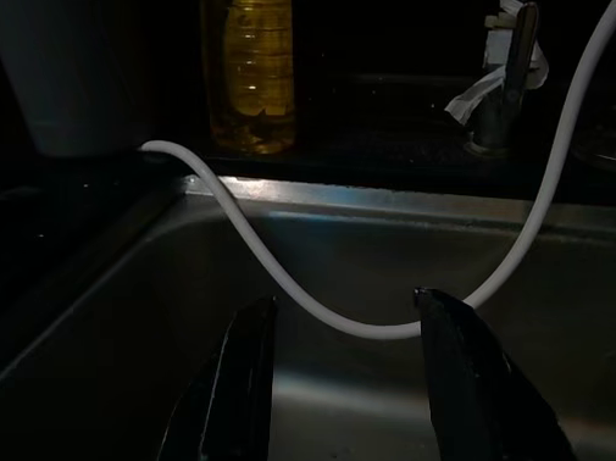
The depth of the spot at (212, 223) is 38.5 cm.
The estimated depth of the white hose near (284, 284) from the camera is 37.6 cm.
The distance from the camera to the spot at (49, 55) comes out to 35.8 cm.
